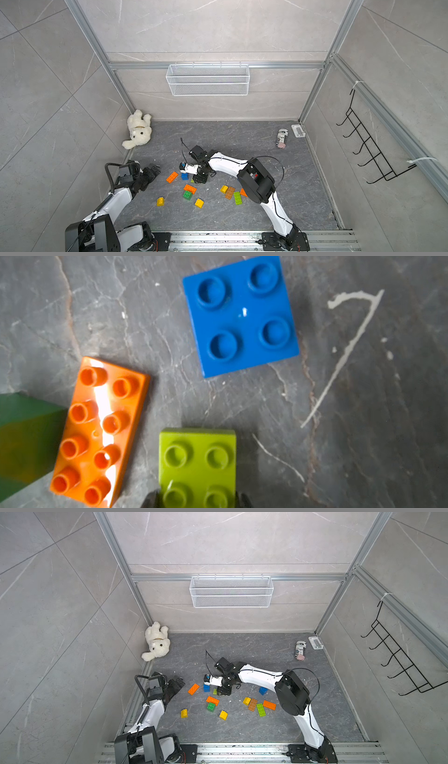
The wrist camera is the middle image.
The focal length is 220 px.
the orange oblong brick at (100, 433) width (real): 0.033 m
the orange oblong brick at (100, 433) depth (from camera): 0.105 m
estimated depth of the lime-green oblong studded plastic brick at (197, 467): 0.086 m
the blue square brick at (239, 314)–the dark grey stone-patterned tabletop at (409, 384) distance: 0.090 m
